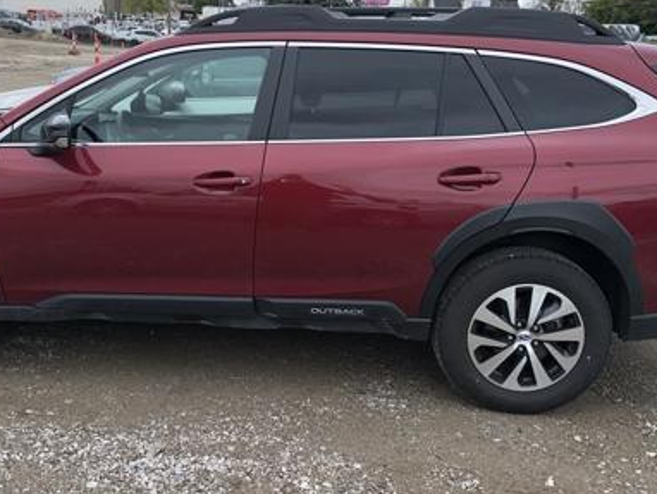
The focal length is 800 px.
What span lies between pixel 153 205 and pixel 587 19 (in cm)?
226

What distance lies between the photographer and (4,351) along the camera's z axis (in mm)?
4150

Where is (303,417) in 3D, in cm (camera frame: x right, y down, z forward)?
(-12, 77, 368)

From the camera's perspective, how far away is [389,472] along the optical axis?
3293 millimetres

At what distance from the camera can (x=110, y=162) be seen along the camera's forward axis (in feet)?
11.7

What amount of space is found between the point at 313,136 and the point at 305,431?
4.28 feet

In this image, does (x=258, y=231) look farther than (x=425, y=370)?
No

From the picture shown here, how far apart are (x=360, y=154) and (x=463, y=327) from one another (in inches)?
35.9

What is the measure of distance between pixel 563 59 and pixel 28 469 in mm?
2893

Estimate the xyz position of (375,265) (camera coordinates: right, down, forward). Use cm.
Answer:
(21, 8, 362)

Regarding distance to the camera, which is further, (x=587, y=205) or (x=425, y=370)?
(x=425, y=370)

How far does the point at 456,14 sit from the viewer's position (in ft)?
12.6

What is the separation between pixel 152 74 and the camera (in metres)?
3.80

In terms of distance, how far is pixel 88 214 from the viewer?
355 cm

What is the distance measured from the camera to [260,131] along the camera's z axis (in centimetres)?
360

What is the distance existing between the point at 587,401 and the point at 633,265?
795 mm

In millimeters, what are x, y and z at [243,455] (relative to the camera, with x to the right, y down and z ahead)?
(-355, 864, 3336)

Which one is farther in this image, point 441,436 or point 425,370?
point 425,370

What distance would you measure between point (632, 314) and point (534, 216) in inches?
26.1

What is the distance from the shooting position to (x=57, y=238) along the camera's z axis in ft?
11.8

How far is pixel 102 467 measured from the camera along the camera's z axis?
317cm
